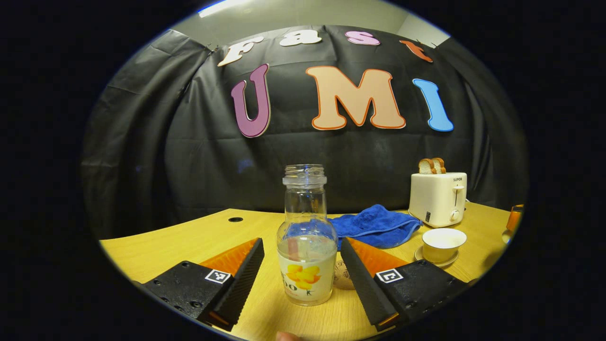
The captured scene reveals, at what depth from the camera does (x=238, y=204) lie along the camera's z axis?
0.615m

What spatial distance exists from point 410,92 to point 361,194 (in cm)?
53.0

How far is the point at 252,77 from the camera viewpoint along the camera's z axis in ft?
1.439

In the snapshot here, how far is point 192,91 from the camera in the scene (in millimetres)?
551

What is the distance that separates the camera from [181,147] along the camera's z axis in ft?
1.842

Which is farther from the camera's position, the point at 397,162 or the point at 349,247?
the point at 397,162

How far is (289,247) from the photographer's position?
0.114 metres

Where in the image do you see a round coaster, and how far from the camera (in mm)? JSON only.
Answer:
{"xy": [342, 276], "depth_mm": 180}

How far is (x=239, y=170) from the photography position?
0.590 m

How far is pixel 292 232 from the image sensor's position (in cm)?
11.8

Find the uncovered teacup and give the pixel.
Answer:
(443, 244)

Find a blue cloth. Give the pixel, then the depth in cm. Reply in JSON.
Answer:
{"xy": [374, 225], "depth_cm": 32.3}

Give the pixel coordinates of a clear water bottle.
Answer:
[305,246]

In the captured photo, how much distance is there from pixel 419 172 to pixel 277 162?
1.669 ft

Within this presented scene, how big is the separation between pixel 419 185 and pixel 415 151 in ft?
0.529

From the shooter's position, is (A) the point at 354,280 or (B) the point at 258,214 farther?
(B) the point at 258,214

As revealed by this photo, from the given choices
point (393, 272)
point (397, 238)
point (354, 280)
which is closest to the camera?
point (393, 272)

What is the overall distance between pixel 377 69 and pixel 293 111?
41.5 centimetres

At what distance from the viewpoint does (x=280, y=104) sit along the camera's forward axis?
19.97 inches

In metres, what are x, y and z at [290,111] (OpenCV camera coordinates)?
(-0.043, -0.253, 0.504)

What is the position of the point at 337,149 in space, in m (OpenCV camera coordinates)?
(0.116, -0.089, 0.493)
